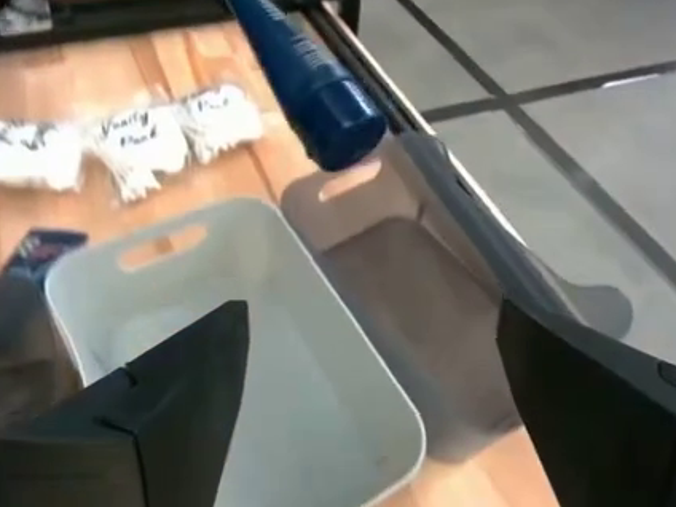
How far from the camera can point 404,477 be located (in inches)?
9.25

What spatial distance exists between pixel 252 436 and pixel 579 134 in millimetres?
2007

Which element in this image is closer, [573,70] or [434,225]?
[434,225]

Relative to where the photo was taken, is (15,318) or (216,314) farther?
(15,318)

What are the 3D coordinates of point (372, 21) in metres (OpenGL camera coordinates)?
(0.156, 1.055, -2.334)

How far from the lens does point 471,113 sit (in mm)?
1990

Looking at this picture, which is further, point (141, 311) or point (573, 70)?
point (573, 70)

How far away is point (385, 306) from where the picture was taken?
384 millimetres

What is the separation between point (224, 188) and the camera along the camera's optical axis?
0.442m

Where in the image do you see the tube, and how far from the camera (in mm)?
[298, 43], 153 mm

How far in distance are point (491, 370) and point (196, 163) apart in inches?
11.64

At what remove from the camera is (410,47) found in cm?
223.5

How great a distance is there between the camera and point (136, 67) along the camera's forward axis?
536 mm

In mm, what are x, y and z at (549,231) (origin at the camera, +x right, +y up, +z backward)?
(676, 70, -1664)

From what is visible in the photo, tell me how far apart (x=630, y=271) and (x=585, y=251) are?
142 millimetres

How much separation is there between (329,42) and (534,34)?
86.24 inches

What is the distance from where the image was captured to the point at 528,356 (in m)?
0.094

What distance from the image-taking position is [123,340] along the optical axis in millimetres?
346
